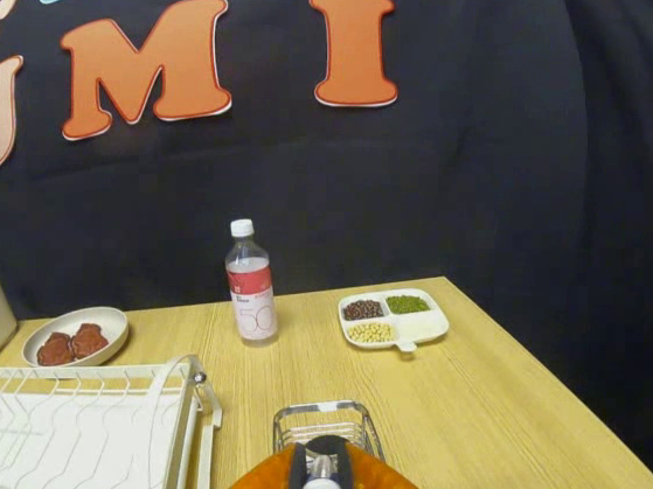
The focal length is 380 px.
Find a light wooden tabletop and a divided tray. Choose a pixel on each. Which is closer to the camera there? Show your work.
Light wooden tabletop: pixel (494, 440), depth ≈ 29.8 cm
Divided tray: pixel (394, 320), depth ≈ 50.8 cm
Comparison: 29.8 < 50.8
Closer: light wooden tabletop
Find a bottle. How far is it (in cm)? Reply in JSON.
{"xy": [250, 284], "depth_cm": 46.2}
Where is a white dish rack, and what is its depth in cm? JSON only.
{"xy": [56, 445], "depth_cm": 31.5}
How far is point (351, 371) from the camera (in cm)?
43.2
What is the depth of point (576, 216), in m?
0.67
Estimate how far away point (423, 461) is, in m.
0.29
